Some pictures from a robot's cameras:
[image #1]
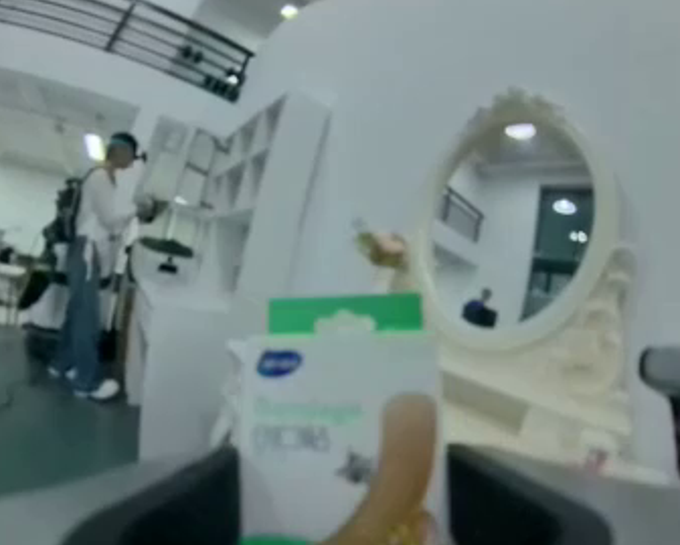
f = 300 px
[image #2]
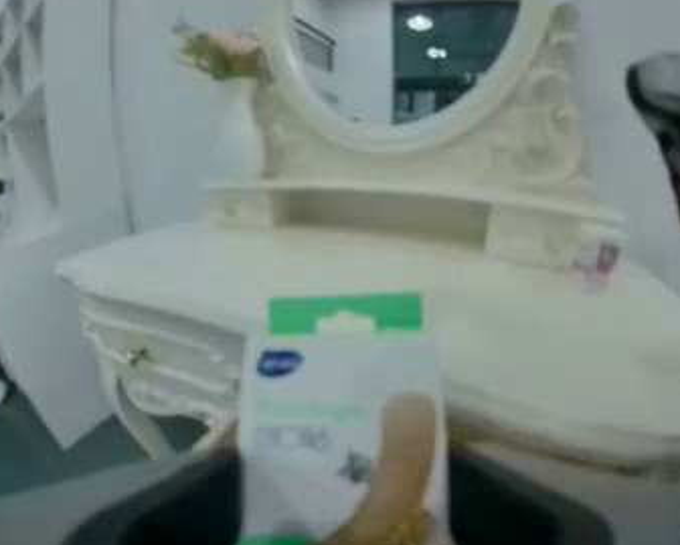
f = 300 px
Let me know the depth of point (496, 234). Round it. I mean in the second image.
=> 40 centimetres, roughly.
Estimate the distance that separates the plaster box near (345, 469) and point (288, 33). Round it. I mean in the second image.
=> That's roughly 73 centimetres.
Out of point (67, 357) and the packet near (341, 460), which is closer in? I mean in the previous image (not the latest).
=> The packet near (341, 460) is the nearer one.
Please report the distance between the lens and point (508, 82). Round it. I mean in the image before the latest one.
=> It's roughly 80 centimetres from the lens.
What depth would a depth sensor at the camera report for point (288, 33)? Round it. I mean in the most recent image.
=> I'd say 54 centimetres.
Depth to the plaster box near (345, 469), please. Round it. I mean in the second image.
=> It's about 7 centimetres away.
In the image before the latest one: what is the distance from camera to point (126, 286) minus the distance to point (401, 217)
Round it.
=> Point (126, 286) is farther by 92 centimetres.
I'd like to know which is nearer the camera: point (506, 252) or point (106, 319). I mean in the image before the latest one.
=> Should be point (506, 252).
